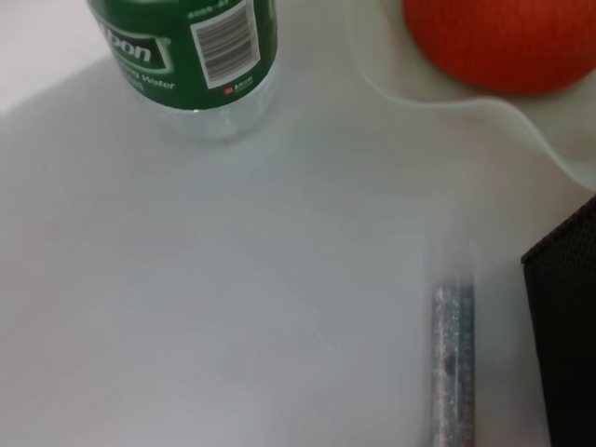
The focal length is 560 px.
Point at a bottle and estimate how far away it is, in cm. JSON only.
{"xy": [187, 47], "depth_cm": 16.6}
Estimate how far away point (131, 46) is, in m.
0.168
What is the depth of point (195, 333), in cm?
19.9
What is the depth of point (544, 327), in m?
0.191
